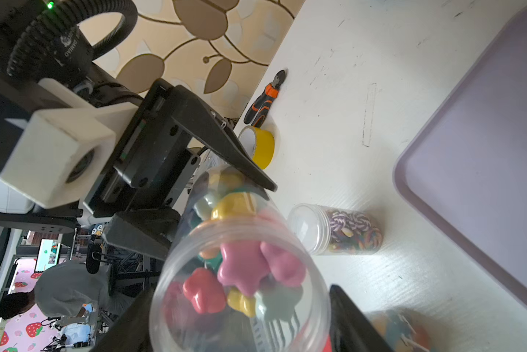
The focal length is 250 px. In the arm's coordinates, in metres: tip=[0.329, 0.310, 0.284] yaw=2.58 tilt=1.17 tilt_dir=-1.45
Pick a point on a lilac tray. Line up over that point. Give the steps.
Lilac tray: pixel (486, 173)
Going straight down, the gripper lands at: (236, 303)
Gap right in the image ≈ 0.031 m
Gap up in the image ≈ 0.087 m
Image right, in the arm's axes = (cos(yaw), sin(yaw)) = (cos(2.58), sin(2.58)) = (-0.846, 0.533)
Image up, in the arm's axes = (-sin(yaw), cos(yaw)) = (-0.533, -0.846)
Move = gap right * image right + gap up * image up = 0.031 * (-0.846, 0.533) + 0.087 * (-0.533, -0.846) = (-0.073, -0.057) m
Goal = tip + move = (0.329, 0.310) + (-0.073, -0.057) = (0.256, 0.253) m
Length of the move = sqrt((-0.073)^2 + (-0.057)^2) = 0.093 m
Lined up already (within 0.02 m)? 0.093 >= 0.02, so no
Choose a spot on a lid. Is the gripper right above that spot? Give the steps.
Lid: pixel (308, 223)
Going straight down, the gripper lands at: (236, 303)
Gap right in the image ≈ -0.099 m (as if seen from straight overhead; perspective puts the point's pixel right of the landing spot)
Gap up in the image ≈ 0.048 m
Image right, in the arm's axes = (cos(yaw), sin(yaw)) = (cos(2.58), sin(2.58)) = (-0.846, 0.533)
Image up, in the arm's axes = (-sin(yaw), cos(yaw)) = (-0.533, -0.846)
Move = gap right * image right + gap up * image up = -0.099 * (-0.846, 0.533) + 0.048 * (-0.533, -0.846) = (0.058, -0.093) m
Goal = tip + move = (0.329, 0.310) + (0.058, -0.093) = (0.387, 0.217) m
Length of the move = sqrt(0.058^2 + (-0.093)^2) = 0.110 m
Lined up (within 0.02 m)? 0.110 >= 0.02, so no
